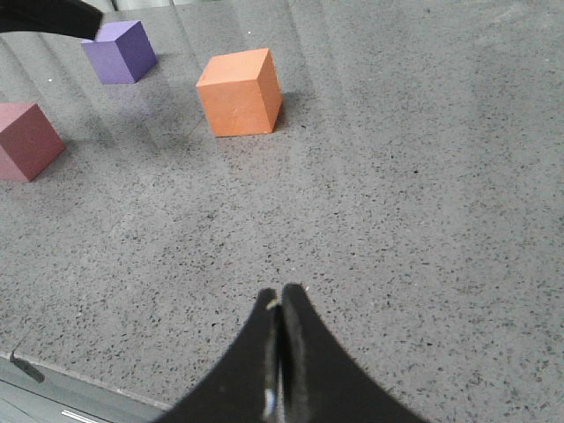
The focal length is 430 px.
sensor-to-point at (262, 359) distance ... 3.1 inches.
Euclidean the point at (159, 65)–the point at (404, 107) ... 14.2 inches.
the point at (404, 107) depth estimate ... 16.0 inches.
the point at (267, 21) distance from lens ... 25.1 inches.
less depth (the point at (142, 411) vs the point at (298, 142)) ... The point at (142, 411).
the point at (544, 317) camera distance ... 9.4 inches.
the point at (159, 65) distance from viewpoint ... 23.9 inches.
dist the point at (267, 21) to the point at (544, 317) ... 21.3 inches.
